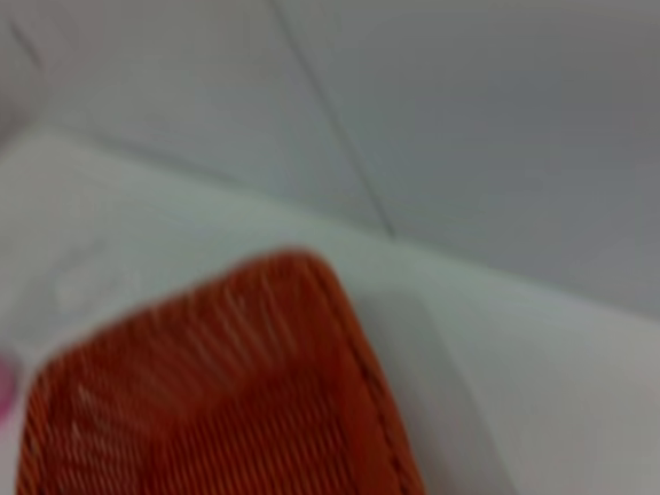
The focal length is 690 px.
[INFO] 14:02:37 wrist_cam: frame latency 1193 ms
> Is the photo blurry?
Yes, it is
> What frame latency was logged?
The logged frame latency was 1193 ms.
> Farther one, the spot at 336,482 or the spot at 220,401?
the spot at 220,401
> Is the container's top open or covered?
Open
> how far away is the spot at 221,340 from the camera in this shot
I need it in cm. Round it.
49 centimeters
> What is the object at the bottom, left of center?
It is an orange-red woven basket.
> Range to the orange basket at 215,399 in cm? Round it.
51 centimeters
